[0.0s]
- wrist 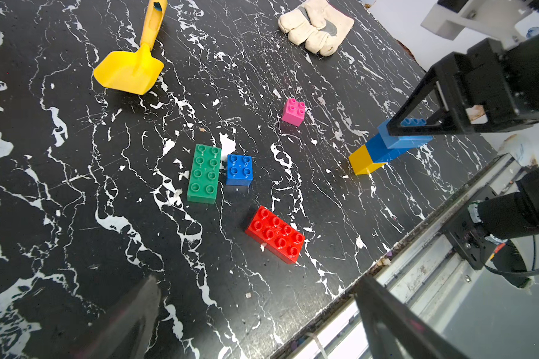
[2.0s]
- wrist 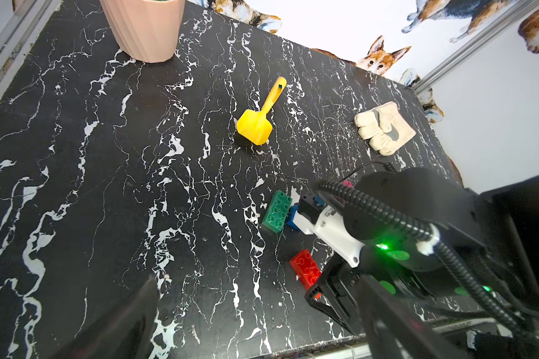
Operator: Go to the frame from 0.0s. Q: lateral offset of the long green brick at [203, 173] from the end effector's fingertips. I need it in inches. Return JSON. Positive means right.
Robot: {"right_in": -2.5}
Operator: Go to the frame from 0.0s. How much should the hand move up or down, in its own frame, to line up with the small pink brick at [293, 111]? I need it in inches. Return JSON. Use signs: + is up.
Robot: {"up_in": 0.8}
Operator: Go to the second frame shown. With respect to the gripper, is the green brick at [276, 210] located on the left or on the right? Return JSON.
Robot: {"answer": "right"}
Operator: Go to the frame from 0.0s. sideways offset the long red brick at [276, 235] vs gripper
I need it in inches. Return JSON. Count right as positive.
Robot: {"right_in": 0.7}
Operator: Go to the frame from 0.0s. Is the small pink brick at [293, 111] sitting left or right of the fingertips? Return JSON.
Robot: {"answer": "right"}
